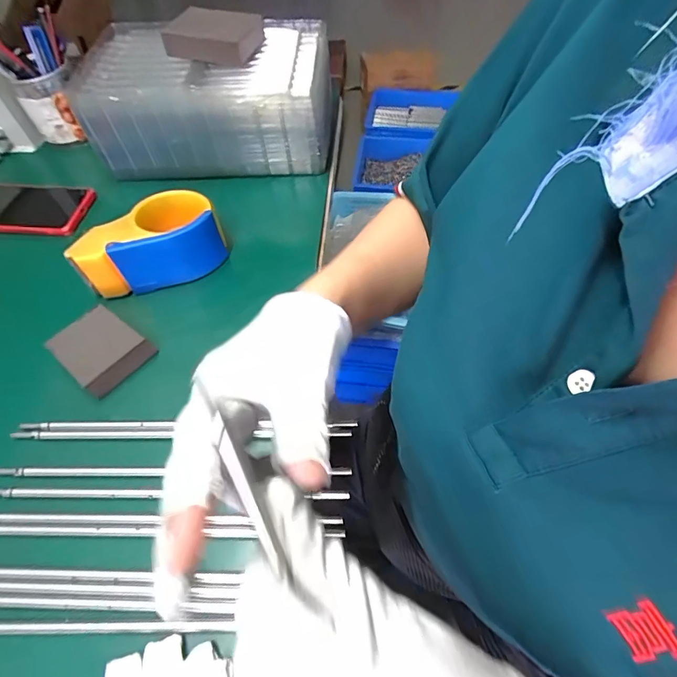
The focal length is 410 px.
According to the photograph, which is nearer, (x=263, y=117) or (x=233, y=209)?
(x=263, y=117)

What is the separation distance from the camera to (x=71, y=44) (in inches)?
63.74

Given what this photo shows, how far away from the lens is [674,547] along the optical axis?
13.7 centimetres

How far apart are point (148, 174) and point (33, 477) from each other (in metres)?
0.372

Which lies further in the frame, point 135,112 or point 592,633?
point 135,112

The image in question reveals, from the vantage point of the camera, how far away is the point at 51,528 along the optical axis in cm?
29.7

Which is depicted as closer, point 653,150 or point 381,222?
point 653,150

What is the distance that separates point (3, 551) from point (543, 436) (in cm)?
36.0

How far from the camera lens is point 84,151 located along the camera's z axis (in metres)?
0.564

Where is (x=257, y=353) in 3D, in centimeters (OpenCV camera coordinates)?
(-4.0, 0.8, 20.7)

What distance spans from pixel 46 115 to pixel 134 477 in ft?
1.624

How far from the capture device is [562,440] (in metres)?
0.162

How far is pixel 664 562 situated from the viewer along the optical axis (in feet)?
0.455

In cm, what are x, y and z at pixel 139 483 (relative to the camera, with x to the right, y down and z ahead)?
(-15.1, 11.0, 31.3)

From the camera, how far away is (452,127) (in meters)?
0.292

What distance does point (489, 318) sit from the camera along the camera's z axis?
0.194 metres

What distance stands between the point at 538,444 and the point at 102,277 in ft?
1.299

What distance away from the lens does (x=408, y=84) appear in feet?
5.835

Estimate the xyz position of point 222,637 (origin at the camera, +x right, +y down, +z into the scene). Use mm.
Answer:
(-71, 185, 255)

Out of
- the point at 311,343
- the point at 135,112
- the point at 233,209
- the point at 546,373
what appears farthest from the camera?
the point at 233,209

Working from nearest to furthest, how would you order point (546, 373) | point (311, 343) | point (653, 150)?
point (653, 150), point (546, 373), point (311, 343)

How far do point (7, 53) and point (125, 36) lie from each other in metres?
0.129

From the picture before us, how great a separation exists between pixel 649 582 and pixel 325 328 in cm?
16.5
